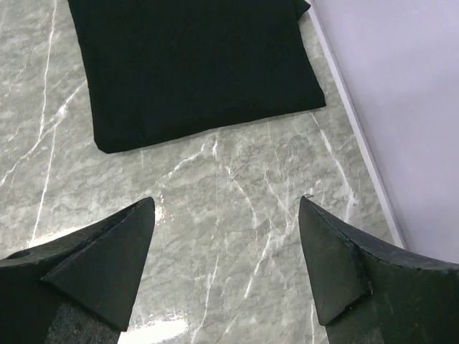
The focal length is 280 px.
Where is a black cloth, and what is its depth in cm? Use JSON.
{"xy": [177, 68], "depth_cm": 36.4}
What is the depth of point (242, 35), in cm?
37.5
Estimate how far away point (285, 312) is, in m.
0.326
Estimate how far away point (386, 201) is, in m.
0.347
